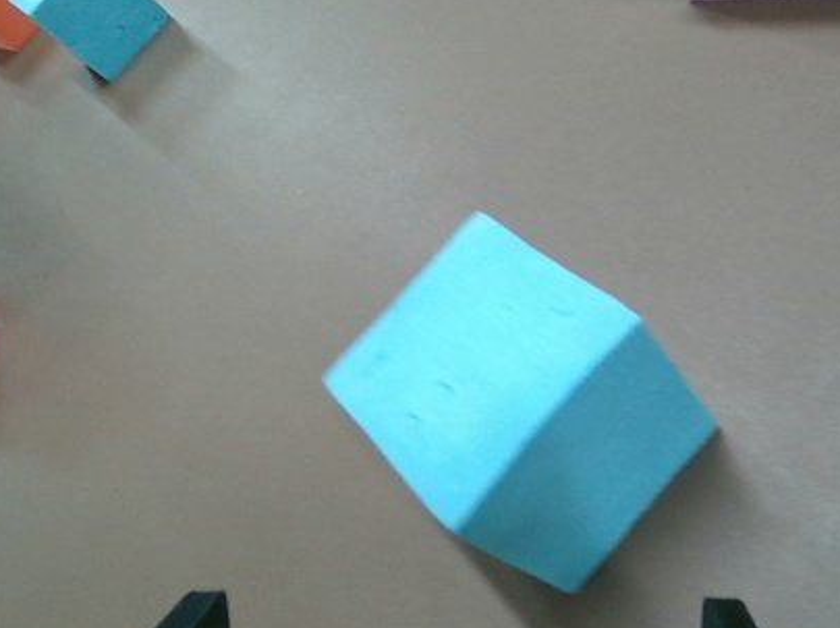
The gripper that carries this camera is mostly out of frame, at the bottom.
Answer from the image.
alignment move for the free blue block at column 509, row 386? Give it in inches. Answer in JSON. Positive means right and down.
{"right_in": 0.3, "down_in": -1.7}
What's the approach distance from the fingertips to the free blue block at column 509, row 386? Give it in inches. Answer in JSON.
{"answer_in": 0.8}
